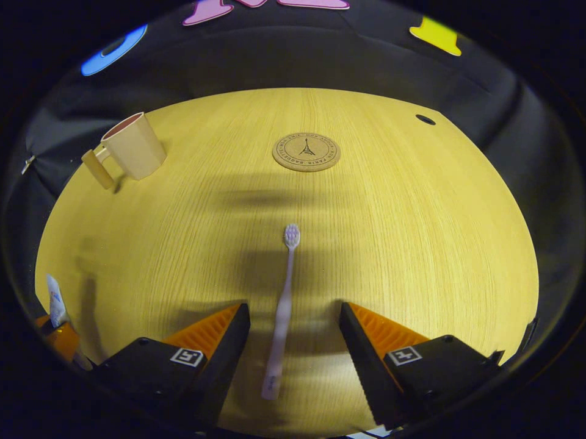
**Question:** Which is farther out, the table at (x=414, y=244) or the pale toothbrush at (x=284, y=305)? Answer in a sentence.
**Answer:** It would be the table.

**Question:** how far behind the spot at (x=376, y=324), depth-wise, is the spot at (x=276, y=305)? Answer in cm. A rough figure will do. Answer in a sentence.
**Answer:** The spot at (x=276, y=305) sits 4 centimetres further back.

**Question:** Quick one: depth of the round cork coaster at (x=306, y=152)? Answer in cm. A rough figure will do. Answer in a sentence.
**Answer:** It's about 25 centimetres away.

